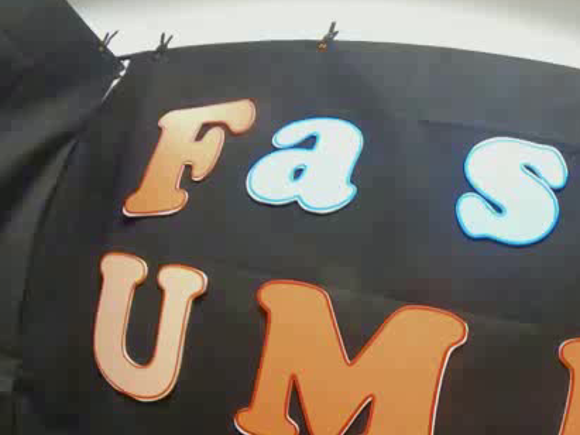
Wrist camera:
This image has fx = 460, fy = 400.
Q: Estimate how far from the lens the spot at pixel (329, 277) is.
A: It's 797 mm away.
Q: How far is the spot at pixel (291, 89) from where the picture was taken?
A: It's 1119 mm away.
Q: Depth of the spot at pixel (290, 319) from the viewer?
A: That's 778 mm.
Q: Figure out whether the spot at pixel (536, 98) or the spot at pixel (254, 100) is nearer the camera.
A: That's the spot at pixel (536, 98).
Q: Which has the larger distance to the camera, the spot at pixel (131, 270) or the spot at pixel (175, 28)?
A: The farther one is the spot at pixel (175, 28).
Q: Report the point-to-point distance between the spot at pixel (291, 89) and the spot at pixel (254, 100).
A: 94 mm or so.
